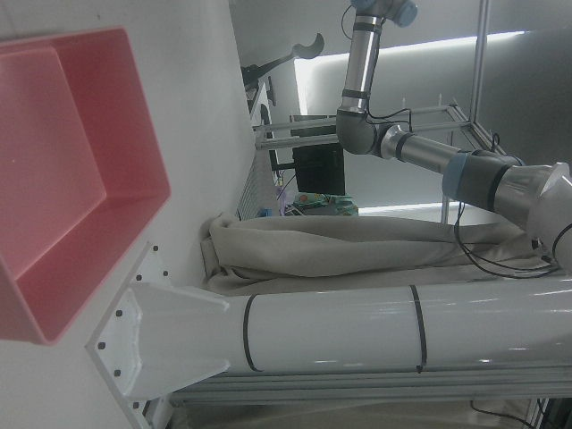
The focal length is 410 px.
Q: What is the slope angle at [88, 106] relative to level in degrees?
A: Roughly 90 degrees.
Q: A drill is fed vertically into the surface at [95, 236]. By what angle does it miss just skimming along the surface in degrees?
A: Roughly 2 degrees.
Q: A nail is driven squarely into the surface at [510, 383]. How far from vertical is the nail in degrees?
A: Roughly 86 degrees.
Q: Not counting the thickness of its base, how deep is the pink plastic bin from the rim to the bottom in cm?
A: Roughly 9.7 cm.
